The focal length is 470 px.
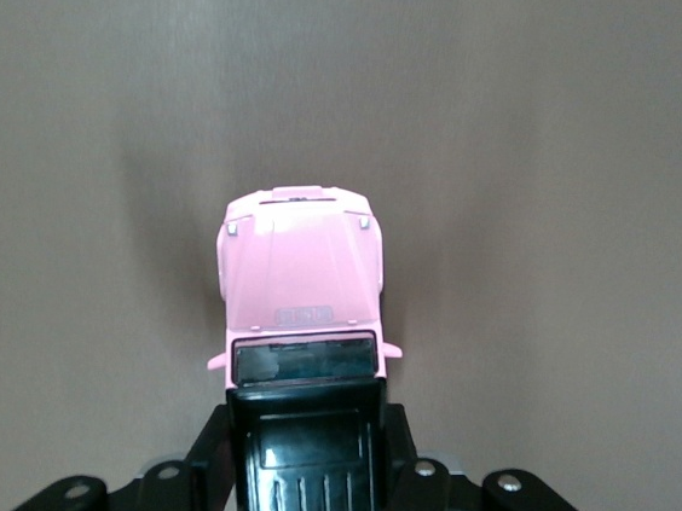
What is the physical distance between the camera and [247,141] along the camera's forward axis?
0.161m

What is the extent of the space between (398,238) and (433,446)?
85mm

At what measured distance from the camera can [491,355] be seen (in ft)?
0.598

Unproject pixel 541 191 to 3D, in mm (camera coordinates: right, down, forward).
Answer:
(74, -24, 173)

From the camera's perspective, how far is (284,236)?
0.454 ft

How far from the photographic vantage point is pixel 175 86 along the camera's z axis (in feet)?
0.511

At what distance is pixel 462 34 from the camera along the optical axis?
0.161 m

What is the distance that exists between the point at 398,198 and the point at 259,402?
0.278 feet

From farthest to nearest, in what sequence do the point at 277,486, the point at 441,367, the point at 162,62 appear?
the point at 441,367, the point at 162,62, the point at 277,486

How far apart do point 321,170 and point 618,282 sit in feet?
0.405

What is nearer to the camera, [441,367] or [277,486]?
[277,486]

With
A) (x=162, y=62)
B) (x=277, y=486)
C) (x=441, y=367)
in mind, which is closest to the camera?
(x=277, y=486)

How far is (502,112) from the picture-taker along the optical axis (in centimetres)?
16.7

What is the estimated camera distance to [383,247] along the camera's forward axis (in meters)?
0.171

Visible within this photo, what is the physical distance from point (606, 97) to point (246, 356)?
6.12 inches

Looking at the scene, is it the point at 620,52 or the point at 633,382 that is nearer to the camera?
the point at 620,52

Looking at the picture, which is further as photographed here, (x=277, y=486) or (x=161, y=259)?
(x=161, y=259)

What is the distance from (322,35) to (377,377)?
4.45 inches

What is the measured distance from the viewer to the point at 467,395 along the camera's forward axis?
18.4 centimetres

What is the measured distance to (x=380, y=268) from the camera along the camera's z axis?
16.0 cm

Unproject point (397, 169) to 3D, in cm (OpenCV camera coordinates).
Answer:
(2.0, -3.1, 16.7)

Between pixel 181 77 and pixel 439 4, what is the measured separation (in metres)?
0.091

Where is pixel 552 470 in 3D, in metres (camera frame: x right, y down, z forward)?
(0.087, 0.089, 0.193)
